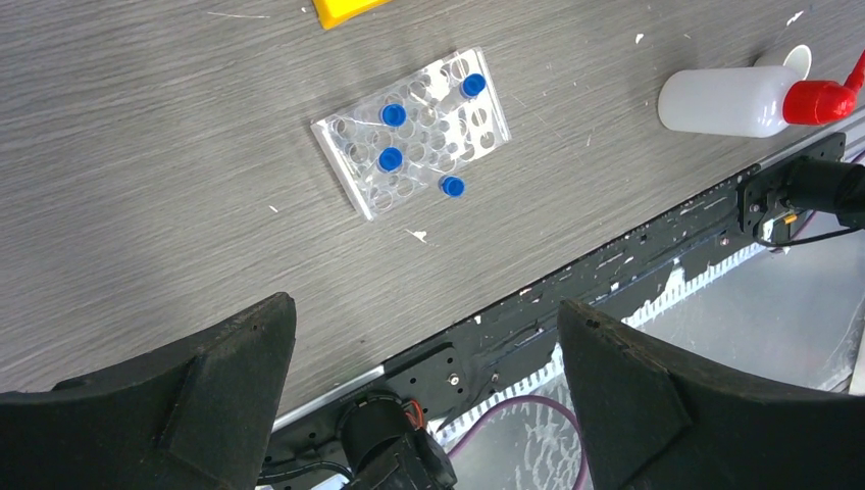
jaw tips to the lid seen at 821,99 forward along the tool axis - 22 cm.
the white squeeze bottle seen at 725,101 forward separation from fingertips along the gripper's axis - 26 cm.
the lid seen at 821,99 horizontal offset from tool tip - 30 cm right.
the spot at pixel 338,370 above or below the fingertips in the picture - Below.
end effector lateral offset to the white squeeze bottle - 26 cm right.
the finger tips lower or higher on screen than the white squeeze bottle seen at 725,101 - Lower.
